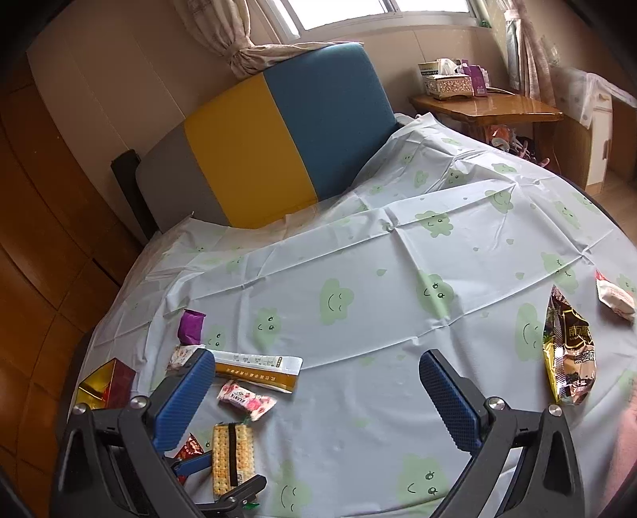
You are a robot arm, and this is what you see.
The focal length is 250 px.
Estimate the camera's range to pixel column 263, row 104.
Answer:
69.3 centimeters
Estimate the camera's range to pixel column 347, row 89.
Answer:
65.1 centimeters
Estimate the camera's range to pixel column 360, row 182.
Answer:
80.0 centimeters
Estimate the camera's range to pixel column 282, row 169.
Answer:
83.0 centimeters
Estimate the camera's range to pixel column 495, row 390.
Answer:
16.2 centimeters
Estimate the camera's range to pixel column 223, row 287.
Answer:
41.5 centimeters
